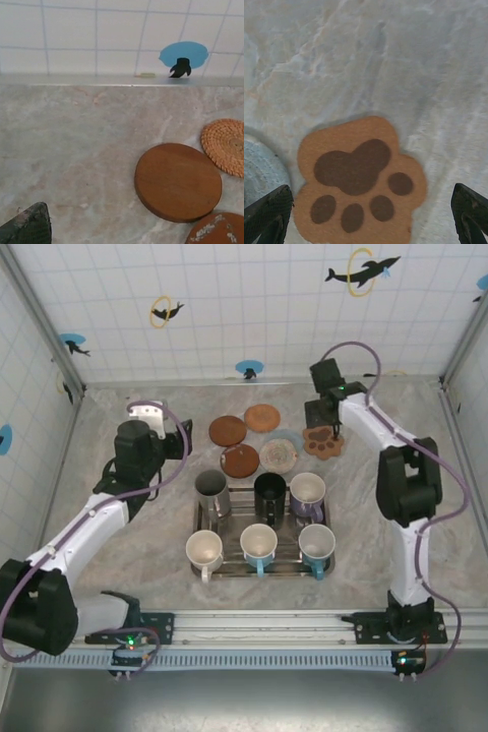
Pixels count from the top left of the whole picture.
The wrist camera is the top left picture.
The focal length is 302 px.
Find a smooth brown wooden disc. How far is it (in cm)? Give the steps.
Position in the image: (177, 181)
Endpoints: (137, 162), (217, 202)
Span in the image = √((217 − 137)² + (202 − 162)²) = 89 px
Physical span ≈ 10.9 cm
Distance = focal length × physical span / span in the image = 302 × 10.9 / 89 = 37.0 cm
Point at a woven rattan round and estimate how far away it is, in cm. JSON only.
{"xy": [237, 148], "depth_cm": 43.5}
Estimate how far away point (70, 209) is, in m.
0.335
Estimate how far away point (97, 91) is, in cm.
47.7
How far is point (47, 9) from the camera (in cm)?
43.4
